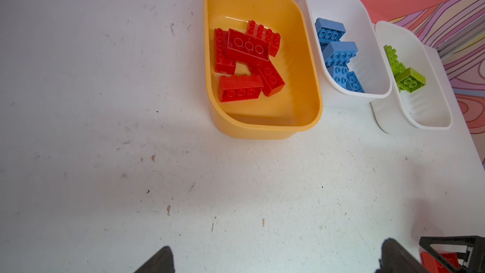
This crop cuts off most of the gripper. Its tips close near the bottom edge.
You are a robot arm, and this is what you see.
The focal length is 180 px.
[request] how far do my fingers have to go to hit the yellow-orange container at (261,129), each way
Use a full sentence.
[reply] The move that takes the tool tip to the yellow-orange container at (261,129), in its own frame, is 3 mm right, 14 mm up and 147 mm forward.
